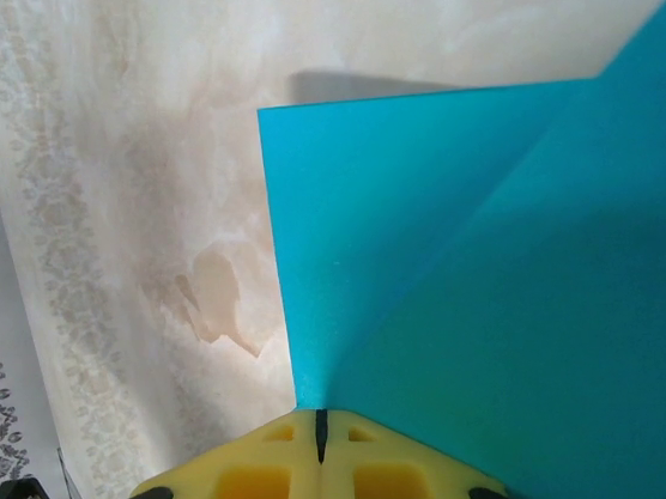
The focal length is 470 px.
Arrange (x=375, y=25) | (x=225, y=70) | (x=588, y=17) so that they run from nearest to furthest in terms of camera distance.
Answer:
(x=588, y=17)
(x=375, y=25)
(x=225, y=70)

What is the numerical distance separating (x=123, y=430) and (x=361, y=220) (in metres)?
0.24

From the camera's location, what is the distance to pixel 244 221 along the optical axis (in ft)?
0.35

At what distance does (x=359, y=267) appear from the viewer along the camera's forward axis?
0.08 meters

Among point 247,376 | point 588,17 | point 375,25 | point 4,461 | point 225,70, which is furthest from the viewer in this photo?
point 4,461

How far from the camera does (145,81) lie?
0.435ft

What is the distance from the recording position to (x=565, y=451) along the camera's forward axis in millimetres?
62

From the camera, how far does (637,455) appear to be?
0.184ft

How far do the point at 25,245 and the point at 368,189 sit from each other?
17.43 inches

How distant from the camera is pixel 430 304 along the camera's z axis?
72 mm

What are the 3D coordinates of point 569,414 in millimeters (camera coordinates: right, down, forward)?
(30, 21, 60)

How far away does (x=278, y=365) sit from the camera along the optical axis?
109mm

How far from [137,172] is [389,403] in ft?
0.38

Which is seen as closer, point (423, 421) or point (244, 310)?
point (423, 421)

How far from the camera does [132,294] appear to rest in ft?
0.61

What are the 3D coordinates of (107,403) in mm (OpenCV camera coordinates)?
(-136, 93, 277)

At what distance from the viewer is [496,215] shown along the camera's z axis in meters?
0.06

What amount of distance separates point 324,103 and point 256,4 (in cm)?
2.7

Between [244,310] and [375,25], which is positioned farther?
[244,310]

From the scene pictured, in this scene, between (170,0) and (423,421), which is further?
(170,0)

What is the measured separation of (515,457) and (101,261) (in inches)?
7.87

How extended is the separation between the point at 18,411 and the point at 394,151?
67.5 centimetres

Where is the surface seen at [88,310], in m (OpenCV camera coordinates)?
(-0.139, 0.035, 0.262)
